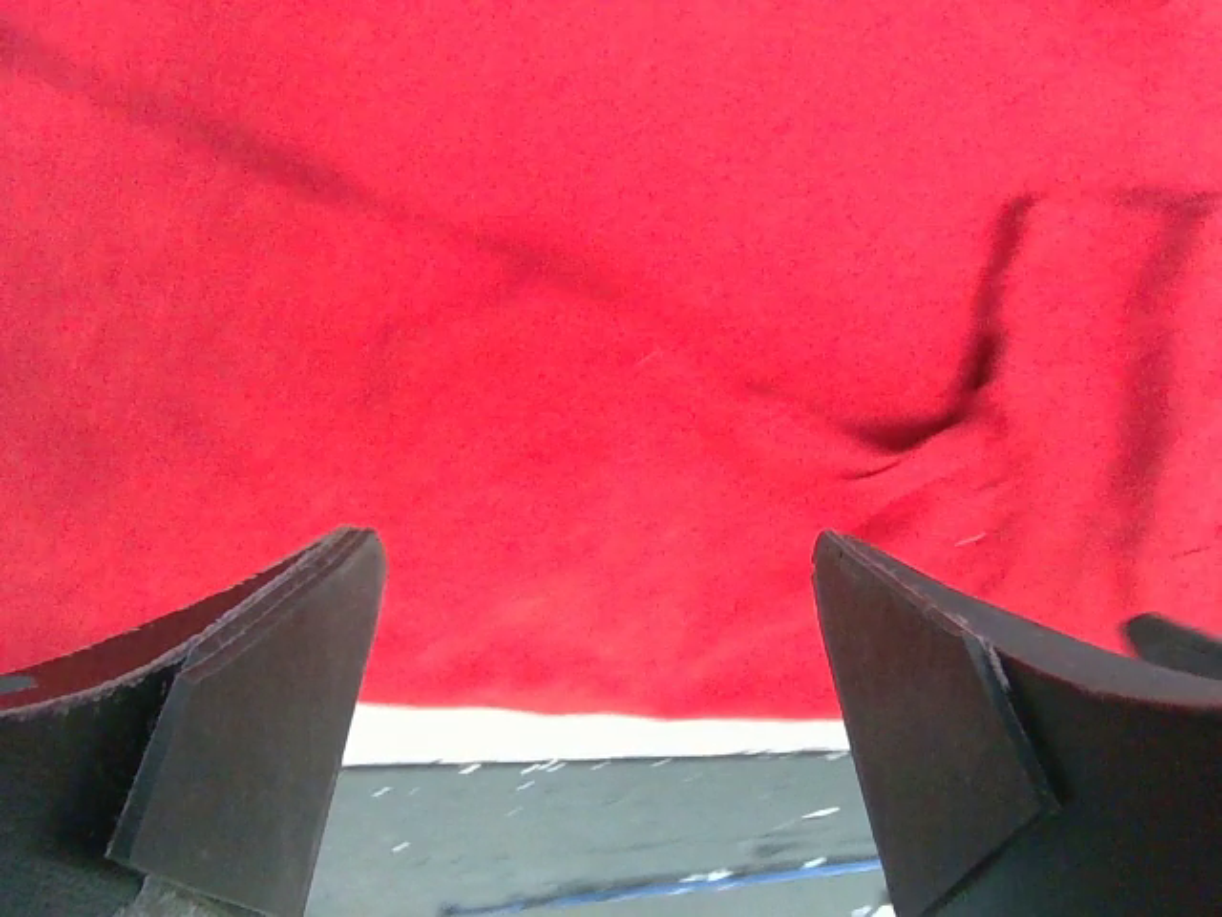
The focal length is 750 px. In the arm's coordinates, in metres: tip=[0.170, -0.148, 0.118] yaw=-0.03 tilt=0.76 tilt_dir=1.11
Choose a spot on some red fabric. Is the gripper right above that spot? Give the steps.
Red fabric: pixel (600, 300)
Where the gripper would land: (486, 462)
Error right in the picture: about 0.038 m
Error up in the picture: about 0.049 m
Picture right, in the arm's axes = (cos(yaw), sin(yaw)) = (cos(-0.03), sin(-0.03)) = (1.000, -0.030)
Picture up, in the arm's axes = (-sin(yaw), cos(yaw)) = (0.030, 1.000)
Move = error right * picture right + error up * picture up = 0.038 * (1.000, -0.030) + 0.049 * (0.030, 1.000) = (0.039, 0.048) m
Target = tip + move = (0.170, -0.148) + (0.039, 0.048) = (0.209, -0.100) m
Distance to move = sqrt(0.039^2 + 0.048^2) = 0.062 m
Lined up (within 0.02 m)? 0.062 >= 0.02, so no
